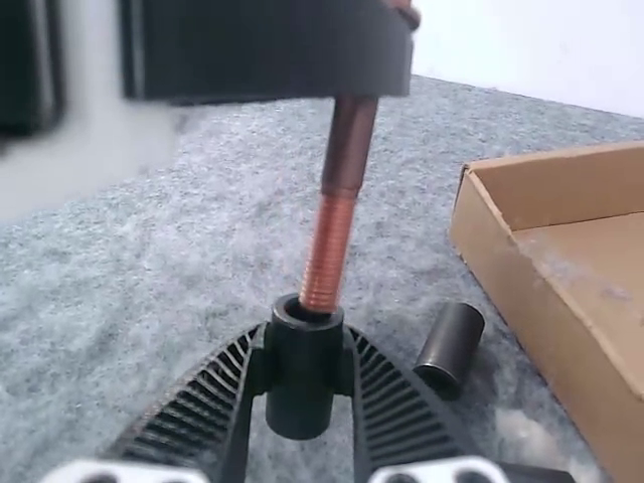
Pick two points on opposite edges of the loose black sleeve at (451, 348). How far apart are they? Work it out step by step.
Actual span ≈ 1.8 cm
Opposite edges: (428, 337), (473, 358)
Span in the image = √((473 − 428)² + (358 − 337)²) = 50 px
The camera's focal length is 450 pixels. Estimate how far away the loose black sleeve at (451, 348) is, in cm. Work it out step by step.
Depth = focal length × actual span ÷ span in the image = 450 × 1.8 ÷ 50 = 16.2 cm
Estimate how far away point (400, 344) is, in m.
0.18
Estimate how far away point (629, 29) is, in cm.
34.1
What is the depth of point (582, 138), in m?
0.34
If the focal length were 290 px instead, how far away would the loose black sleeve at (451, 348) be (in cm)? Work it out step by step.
Depth = focal length × actual span ÷ span in the image = 290 × 1.8 ÷ 50 = 10.4 cm
